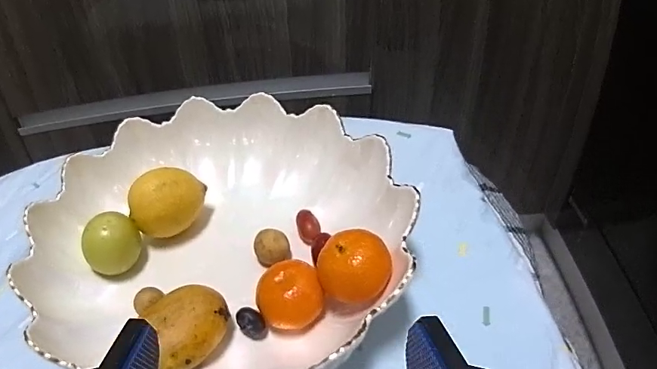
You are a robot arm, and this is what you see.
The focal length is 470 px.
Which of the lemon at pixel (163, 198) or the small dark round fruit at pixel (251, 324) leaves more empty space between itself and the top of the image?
The small dark round fruit.
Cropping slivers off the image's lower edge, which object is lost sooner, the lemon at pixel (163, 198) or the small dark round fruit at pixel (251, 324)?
The small dark round fruit.
